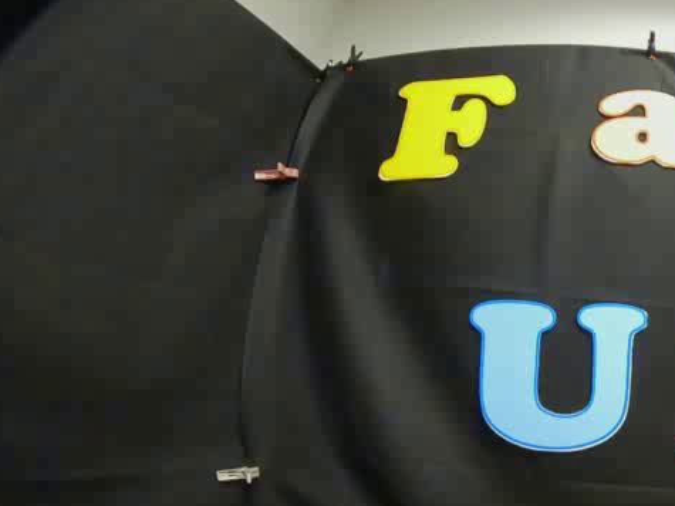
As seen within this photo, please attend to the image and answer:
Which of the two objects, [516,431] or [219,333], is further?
[219,333]

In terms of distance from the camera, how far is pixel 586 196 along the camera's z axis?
0.792 meters

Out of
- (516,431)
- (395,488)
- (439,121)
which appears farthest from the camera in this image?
(439,121)

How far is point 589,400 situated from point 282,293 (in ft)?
2.329

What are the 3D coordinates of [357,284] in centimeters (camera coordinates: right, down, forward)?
(4.3, 7.6, 96.6)

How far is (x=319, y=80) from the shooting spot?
4.160 ft

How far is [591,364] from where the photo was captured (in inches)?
26.84

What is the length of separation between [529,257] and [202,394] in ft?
2.426

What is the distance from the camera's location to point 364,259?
3.231ft

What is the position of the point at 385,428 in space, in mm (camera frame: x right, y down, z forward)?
(78, 384, 837)

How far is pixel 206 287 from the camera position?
97.1 centimetres

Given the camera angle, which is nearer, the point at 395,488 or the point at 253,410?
the point at 395,488

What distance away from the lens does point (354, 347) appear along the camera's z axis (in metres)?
0.919

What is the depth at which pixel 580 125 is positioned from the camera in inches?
33.50

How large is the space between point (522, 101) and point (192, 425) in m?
1.045

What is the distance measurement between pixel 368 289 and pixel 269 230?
324mm

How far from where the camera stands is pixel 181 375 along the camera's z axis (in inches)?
34.67

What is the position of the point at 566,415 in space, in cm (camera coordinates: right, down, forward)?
(39.1, 32.6, 67.5)

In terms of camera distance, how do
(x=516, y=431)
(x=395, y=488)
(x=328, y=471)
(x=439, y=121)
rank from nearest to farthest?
(x=516, y=431) < (x=395, y=488) < (x=328, y=471) < (x=439, y=121)

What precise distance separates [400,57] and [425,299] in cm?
76.8

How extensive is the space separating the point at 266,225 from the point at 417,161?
390 mm

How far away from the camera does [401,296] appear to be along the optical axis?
91.3 cm

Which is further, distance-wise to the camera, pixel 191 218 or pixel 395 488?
pixel 191 218
